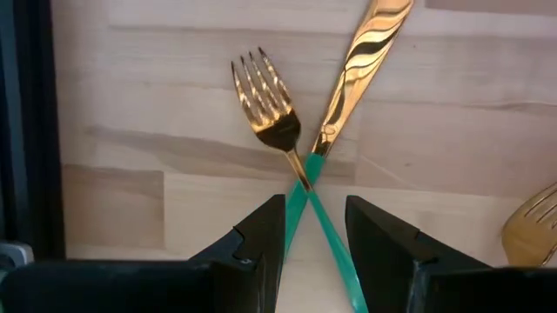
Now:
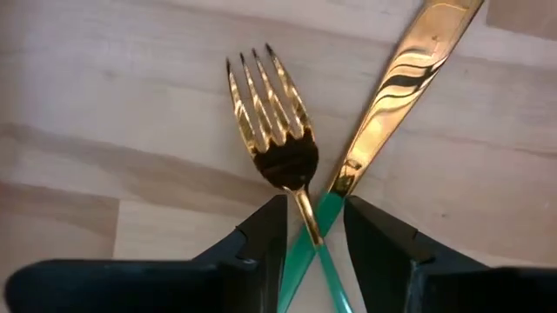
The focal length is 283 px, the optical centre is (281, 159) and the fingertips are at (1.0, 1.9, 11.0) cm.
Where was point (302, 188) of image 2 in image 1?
[292, 149]
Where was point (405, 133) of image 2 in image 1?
[368, 101]
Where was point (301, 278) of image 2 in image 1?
[299, 216]
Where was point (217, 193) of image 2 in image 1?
[232, 162]
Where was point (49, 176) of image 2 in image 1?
[116, 160]
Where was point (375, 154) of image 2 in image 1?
[345, 120]
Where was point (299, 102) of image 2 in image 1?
[284, 89]
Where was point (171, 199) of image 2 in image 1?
[199, 169]
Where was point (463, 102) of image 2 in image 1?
[414, 71]
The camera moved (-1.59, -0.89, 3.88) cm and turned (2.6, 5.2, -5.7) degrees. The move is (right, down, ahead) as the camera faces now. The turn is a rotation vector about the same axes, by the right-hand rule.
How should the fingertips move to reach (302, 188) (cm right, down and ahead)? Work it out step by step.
In image 1: (292, 149)
Lens distortion: small
Without the rotation = (292, 149) rotated by (-2.6, -5.2, 5.7) degrees = (267, 162)
Disparity in x = 267 − 302 = -35 px
Pixels from centre = 267 − 281 = -14 px
Depth = (focal length × move right − pixels from centre × move ahead) / disparity = (283 × (-1.59) − (-14) × 3.88) / (-35) = (-449.97 − (-54.32)) / (-35) = -395.65 / (-35) = 11.3 cm
Right of the camera = (x − centre x) × depth / focal length = (302 − 281) × 11.3 / 283 = 0.8 cm
Down from the camera = (y − centre y) × depth / focal length = (188 − 159) × 11.3 / 283 = 1.2 cm
From the fingertips = (right, down, depth) − fingertips = (0.8, 1.2, 11.3) − (1.0, 1.9, 11.0) = (-0.2, -0.7, 0.3) cm
If I closed now, would that point be between the fingertips? maybe
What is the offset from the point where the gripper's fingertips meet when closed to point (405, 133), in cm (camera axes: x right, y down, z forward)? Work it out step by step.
In image 1: (368, 101)
Lens distortion: small
Without the rotation = (368, 101) rotated by (-2.6, -5.2, 5.7) degrees = (345, 123)
Disparity in x = 345 − 405 = -60 px
Pixels from centre = 345 − 281 = 64 px
Depth = (focal length × move right − pixels from centre × move ahead) / disparity = (283 × (-1.59) − 64 × 3.88) / (-60) = (-449.97 − 248.32) / (-60) = -698.29 / (-60) = 11.6 cm
Right of the camera = (x − centre x) × depth / focal length = (405 − 281) × 11.6 / 283 = 5.1 cm
Down from the camera = (y − centre y) × depth / focal length = (133 − 159) × 11.6 / 283 = -1.1 cm
From the fingertips = (right, down, depth) − fingertips = (5.1, -1.1, 11.6) − (1.0, 1.9, 11.0) = (4.1, -3.0, 0.6) cm
If I closed now, would that point be between the fingertips? no
